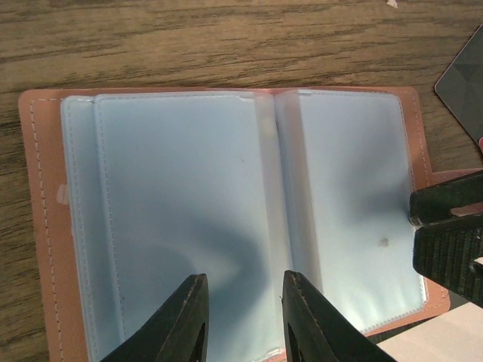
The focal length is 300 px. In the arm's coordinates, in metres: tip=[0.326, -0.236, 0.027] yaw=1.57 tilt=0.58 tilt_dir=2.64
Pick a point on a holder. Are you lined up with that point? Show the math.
Holder: pixel (37, 227)
Spot straight below the gripper: (240, 285)
Offset right in the picture ~ -0.064 m
Offset up in the picture ~ 0.022 m
Picture right, in the arm's axes = (cos(yaw), sin(yaw)) = (cos(1.57), sin(1.57)) = (0.001, 1.000)
Picture up, in the arm's axes = (-sin(yaw), cos(yaw)) = (-1.000, 0.001)
Move = offset right * picture right + offset up * picture up = -0.064 * (0.001, 1.000) + 0.022 * (-1.000, 0.001) = (-0.022, -0.064) m
Goal = tip + move = (0.326, -0.236) + (-0.022, -0.064) = (0.304, -0.300) m
Length of the move = sqrt((-0.022)**2 + (-0.064)**2) = 0.068 m
Lined up (within 0.02 m)? 0.068 >= 0.02, so no
